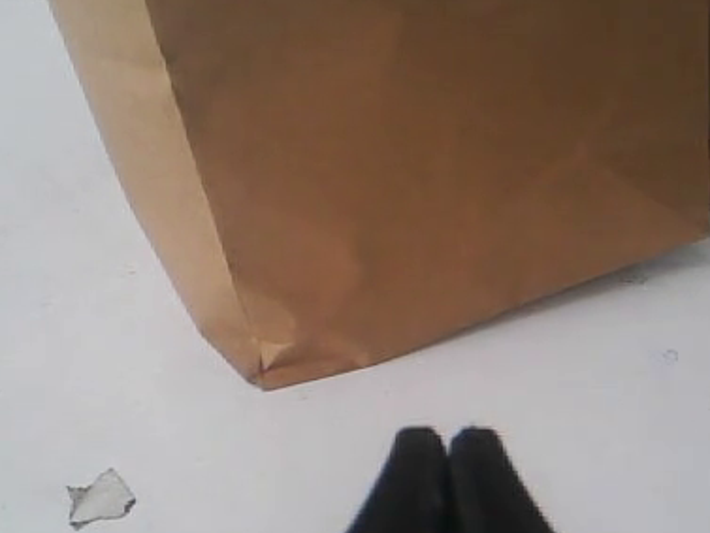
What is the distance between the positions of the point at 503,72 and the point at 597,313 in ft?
0.454

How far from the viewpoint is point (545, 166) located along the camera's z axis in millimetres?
324

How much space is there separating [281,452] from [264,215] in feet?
0.283

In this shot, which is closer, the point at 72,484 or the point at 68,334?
the point at 72,484

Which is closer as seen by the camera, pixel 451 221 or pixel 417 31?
pixel 417 31

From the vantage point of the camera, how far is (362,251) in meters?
0.329

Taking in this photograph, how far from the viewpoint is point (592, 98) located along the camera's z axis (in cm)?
31.4

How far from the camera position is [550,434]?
337 millimetres

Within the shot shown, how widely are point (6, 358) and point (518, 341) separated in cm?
20.2

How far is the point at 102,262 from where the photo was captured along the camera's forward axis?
1.401 ft

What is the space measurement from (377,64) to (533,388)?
0.144m

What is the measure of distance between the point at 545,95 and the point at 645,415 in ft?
0.417

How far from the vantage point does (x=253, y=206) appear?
30.6 cm

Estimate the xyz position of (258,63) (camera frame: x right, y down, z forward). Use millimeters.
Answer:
(-28, -61, 279)

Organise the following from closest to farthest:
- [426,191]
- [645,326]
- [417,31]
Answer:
[417,31] < [426,191] < [645,326]

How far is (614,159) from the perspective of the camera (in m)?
0.332

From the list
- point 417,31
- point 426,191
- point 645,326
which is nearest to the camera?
point 417,31

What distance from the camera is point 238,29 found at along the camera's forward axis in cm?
27.1

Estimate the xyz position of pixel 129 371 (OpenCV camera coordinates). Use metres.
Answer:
(-0.087, 0.041, 0.368)

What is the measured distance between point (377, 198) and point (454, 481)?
0.731 ft

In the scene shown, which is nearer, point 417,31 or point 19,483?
point 417,31

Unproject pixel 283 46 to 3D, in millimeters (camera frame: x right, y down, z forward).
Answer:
(-21, -66, 278)

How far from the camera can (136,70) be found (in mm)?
283
